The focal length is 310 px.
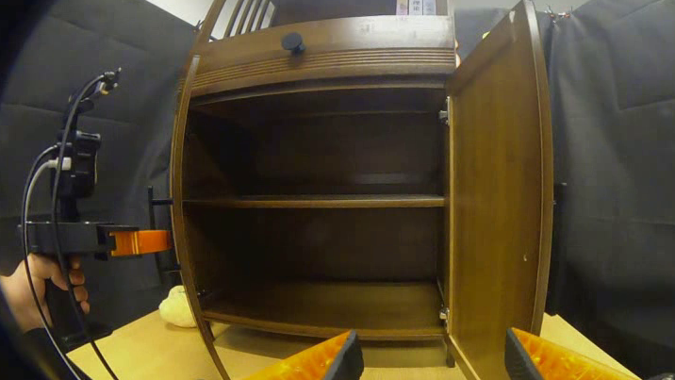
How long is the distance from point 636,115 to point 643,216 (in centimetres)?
32.4

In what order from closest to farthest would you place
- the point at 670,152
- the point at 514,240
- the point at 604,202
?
1. the point at 514,240
2. the point at 670,152
3. the point at 604,202

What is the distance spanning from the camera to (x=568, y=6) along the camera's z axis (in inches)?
34.46

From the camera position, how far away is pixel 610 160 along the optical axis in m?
0.59

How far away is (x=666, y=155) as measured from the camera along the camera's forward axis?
390mm

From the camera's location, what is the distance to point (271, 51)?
527mm

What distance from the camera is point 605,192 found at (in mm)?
606

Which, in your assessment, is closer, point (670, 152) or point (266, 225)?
point (670, 152)

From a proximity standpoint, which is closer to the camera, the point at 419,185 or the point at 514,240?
the point at 514,240

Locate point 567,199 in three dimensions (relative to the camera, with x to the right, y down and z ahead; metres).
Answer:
(0.736, 0.031, 0.775)

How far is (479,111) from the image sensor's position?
0.32 meters

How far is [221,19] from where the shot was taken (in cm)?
65.9

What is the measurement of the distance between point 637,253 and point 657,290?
13.6cm

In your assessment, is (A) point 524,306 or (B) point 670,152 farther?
(B) point 670,152

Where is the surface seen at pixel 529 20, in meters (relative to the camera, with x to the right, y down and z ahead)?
(0.145, -0.169, 0.179)

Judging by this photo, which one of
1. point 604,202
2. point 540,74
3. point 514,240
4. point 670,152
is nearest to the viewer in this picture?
point 540,74

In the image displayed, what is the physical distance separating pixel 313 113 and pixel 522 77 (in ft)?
1.95

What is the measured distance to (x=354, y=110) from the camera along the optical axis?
2.317ft

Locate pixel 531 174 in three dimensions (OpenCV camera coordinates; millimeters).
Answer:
(151, -15, 202)

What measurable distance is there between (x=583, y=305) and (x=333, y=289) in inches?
30.42

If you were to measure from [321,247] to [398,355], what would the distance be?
41.9 cm

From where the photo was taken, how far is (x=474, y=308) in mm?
348

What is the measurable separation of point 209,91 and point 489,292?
0.62 metres
